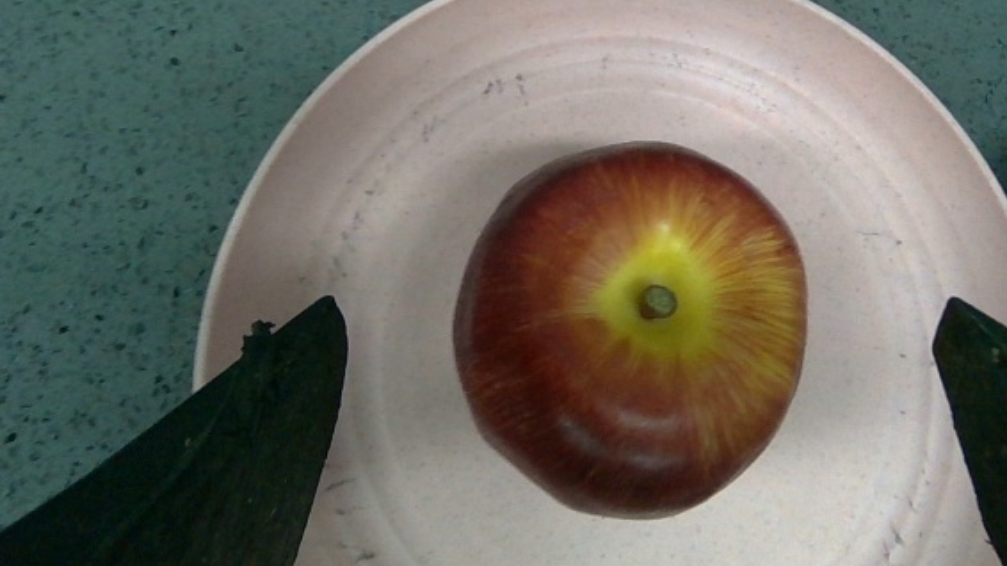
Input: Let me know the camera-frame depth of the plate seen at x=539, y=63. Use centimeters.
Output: 21cm.
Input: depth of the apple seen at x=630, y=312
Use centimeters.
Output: 13cm.
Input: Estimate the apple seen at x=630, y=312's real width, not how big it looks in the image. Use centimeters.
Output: 7cm.
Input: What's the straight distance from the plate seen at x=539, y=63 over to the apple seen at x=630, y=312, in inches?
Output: 4in.
